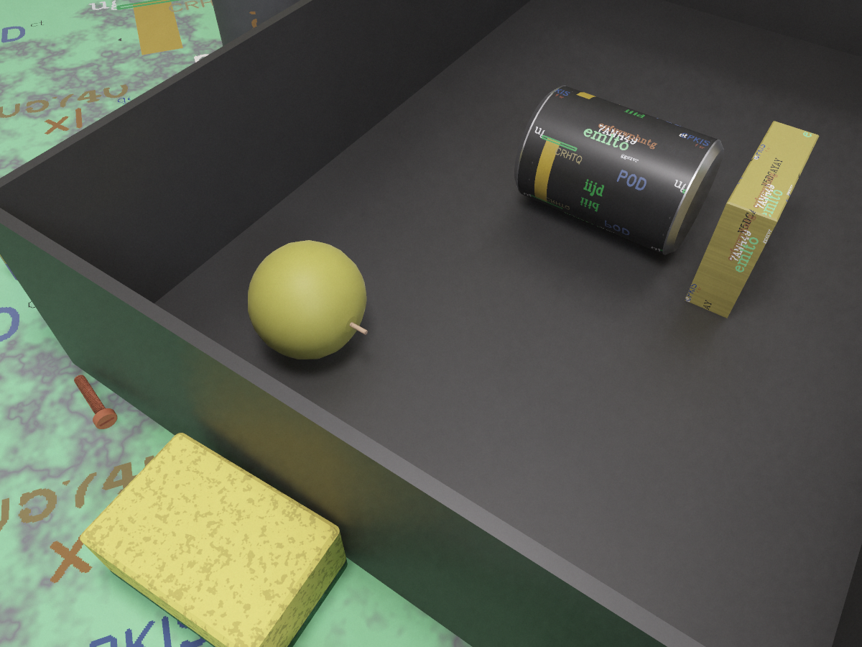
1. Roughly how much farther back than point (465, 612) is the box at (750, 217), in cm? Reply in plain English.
The difference in camera distance, the box at (750, 217) minus point (465, 612), is 8.8 cm.
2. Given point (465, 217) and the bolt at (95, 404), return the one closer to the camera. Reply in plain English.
Comparing point (465, 217) with the bolt at (95, 404), the nearer to the camera is the bolt at (95, 404).
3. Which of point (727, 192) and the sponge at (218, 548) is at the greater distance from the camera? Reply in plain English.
In terms of distance to the camera, between point (727, 192) and the sponge at (218, 548) the larger belongs to point (727, 192).
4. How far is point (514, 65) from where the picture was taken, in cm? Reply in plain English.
The depth at point (514, 65) is 58.9 cm.
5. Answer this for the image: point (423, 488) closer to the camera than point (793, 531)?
Yes.
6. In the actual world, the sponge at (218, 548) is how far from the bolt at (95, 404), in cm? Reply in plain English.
In the real scene, the sponge at (218, 548) and the bolt at (95, 404) are separated by 13.2 cm, point to point.
